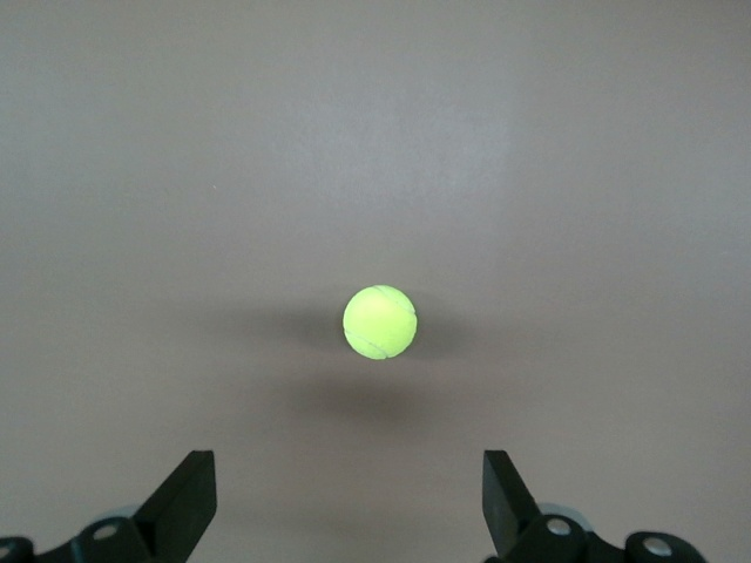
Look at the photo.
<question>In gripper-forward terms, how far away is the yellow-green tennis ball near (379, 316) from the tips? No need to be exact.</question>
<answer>23 cm more.</answer>
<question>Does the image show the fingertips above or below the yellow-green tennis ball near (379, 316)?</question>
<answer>In the image, the fingertips are below the yellow-green tennis ball near (379, 316).</answer>
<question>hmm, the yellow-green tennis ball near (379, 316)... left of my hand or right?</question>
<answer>Pretty sure it's right.</answer>
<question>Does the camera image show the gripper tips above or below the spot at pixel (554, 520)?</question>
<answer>In the camera image, the gripper tips are above the spot at pixel (554, 520).</answer>
